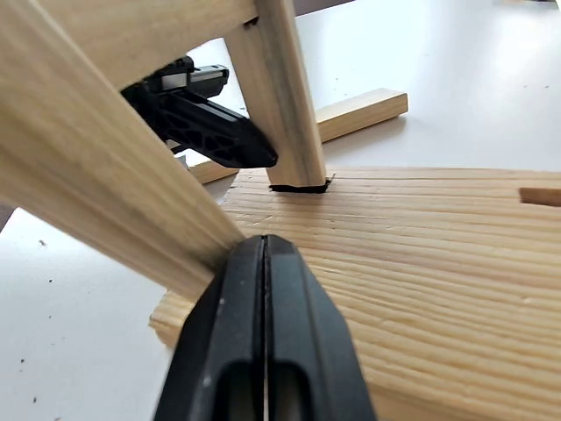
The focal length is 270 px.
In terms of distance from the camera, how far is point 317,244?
135 mm

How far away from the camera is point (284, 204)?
0.163 m

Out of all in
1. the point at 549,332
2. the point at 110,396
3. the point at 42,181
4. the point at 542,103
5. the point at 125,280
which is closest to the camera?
the point at 42,181

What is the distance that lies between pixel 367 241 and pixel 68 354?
0.567ft

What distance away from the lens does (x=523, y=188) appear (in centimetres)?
12.9

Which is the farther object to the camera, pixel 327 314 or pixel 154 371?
pixel 154 371

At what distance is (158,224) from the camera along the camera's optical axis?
7.8cm

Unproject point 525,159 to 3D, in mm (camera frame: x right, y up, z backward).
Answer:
(179, 47, -186)

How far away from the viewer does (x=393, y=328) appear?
0.321 feet

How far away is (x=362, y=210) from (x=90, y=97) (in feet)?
0.413

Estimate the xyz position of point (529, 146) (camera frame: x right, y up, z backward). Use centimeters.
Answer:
(18.9, 5.8, -19.4)

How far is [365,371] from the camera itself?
3.56 inches

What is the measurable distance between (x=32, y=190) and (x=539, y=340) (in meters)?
0.155

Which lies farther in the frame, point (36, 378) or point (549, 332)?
point (36, 378)

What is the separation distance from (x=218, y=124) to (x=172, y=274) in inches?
3.75

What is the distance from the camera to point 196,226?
82mm

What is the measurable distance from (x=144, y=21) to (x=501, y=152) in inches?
9.39

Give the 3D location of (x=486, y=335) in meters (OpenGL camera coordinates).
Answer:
(0.074, -0.037, -0.091)

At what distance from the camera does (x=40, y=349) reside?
0.153 metres

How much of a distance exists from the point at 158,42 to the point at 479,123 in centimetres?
25.5

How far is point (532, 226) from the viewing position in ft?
0.376

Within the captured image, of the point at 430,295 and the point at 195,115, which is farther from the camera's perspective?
the point at 195,115

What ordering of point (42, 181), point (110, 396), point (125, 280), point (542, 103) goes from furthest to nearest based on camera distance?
1. point (542, 103)
2. point (125, 280)
3. point (110, 396)
4. point (42, 181)
